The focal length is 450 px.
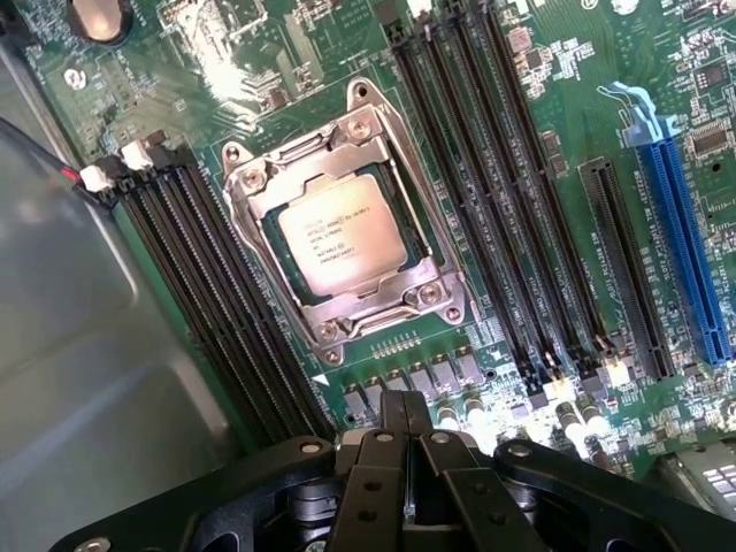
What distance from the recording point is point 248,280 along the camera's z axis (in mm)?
192

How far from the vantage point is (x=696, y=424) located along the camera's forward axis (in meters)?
0.191

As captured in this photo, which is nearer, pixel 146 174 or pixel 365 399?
pixel 146 174

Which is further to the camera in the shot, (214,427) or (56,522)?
(214,427)

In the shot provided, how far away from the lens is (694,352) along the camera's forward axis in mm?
183

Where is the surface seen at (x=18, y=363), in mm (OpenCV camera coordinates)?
(-108, 26, 139)

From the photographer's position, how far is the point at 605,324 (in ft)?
0.599

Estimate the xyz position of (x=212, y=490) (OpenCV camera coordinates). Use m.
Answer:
(-0.030, 0.041, 0.087)

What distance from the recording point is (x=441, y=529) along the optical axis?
0.079 m

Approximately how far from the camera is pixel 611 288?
0.588ft

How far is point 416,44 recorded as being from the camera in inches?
6.23

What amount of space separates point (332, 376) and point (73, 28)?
17.4 cm

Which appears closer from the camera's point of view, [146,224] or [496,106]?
[496,106]

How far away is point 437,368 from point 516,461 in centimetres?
9.3

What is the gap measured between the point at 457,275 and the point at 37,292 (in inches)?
5.98

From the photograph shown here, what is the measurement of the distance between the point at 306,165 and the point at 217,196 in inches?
1.67

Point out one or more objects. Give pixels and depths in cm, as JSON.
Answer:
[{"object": "cpu", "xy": [345, 236], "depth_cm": 17.8}]

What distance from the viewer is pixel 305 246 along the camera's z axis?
7.13 inches
